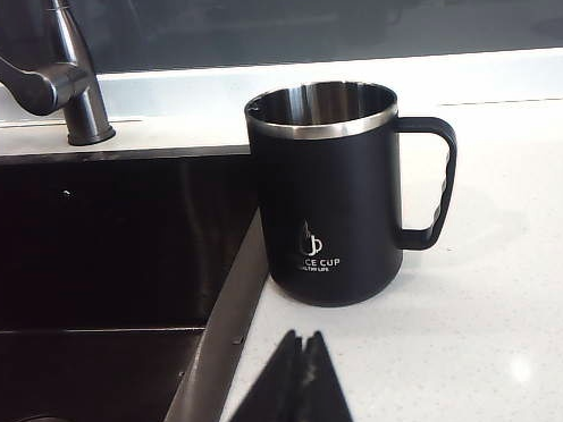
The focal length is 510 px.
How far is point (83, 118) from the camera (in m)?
0.558
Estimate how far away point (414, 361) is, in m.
0.249
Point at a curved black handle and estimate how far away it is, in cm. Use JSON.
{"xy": [418, 239], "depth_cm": 29.8}
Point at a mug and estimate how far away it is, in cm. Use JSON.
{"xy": [324, 137], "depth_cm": 24.5}
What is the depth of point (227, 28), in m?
0.600
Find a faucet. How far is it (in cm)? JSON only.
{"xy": [61, 85], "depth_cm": 50.5}
